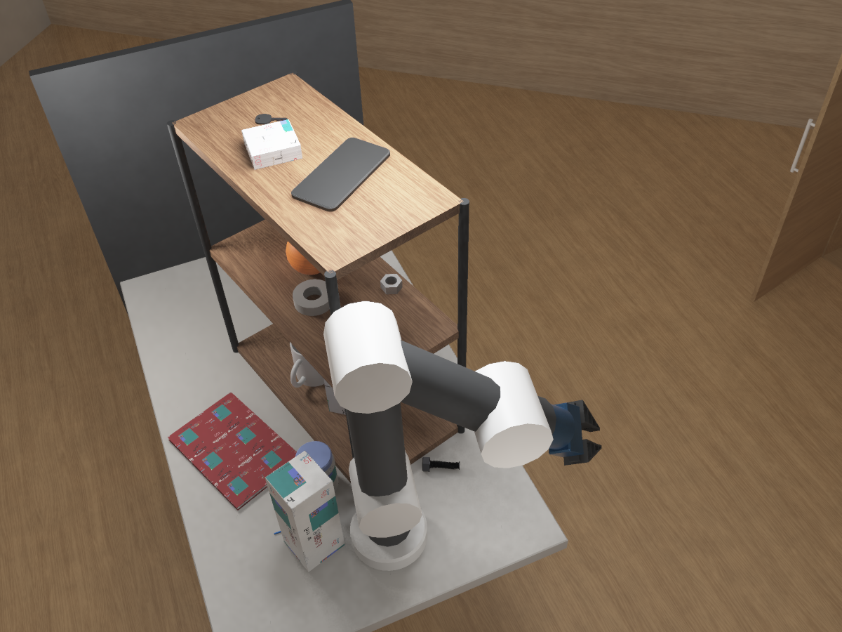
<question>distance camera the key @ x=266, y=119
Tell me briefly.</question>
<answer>The key @ x=266, y=119 has a depth from the camera of 1.32 m.</answer>
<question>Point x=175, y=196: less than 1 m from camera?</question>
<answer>No.</answer>
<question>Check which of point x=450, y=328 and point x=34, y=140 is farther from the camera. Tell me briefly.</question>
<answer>Of point x=450, y=328 and point x=34, y=140, the camera is farther from point x=34, y=140.</answer>
